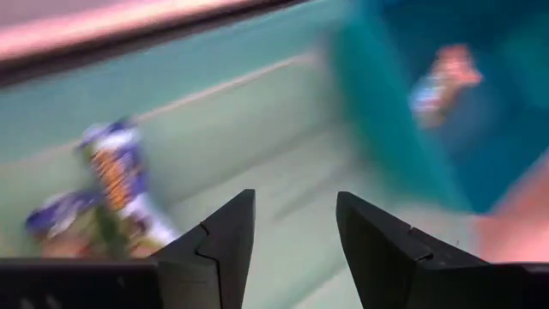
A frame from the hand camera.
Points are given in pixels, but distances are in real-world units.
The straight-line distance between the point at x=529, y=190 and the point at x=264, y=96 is 34.3 centimetres.
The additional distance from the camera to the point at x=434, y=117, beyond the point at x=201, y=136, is 6.7 centimetres.
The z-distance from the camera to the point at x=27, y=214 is 16.1 centimetres.
